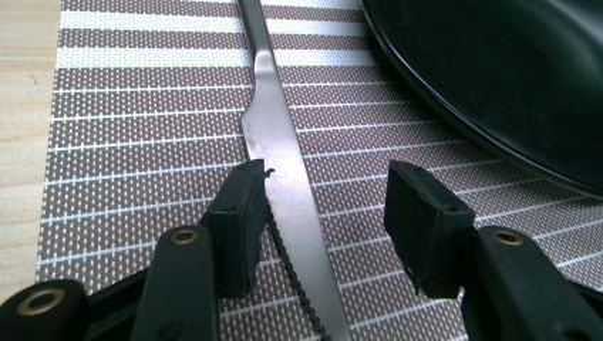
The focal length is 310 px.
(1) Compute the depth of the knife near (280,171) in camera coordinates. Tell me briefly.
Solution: It's about 0.119 meters away.
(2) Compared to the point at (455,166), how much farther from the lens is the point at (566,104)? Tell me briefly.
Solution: My estimate is 0.030 meters.
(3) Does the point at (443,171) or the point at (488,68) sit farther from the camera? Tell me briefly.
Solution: The point at (488,68) is farther.
